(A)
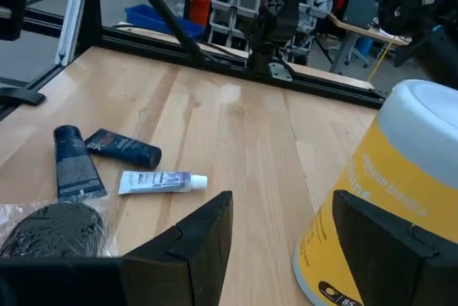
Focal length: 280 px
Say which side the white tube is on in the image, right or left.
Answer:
left
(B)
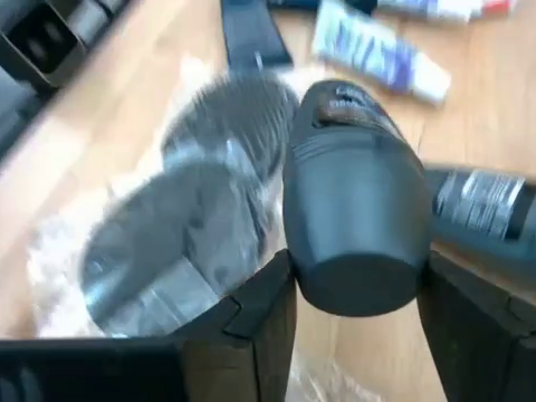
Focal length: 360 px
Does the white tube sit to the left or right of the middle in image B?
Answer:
right
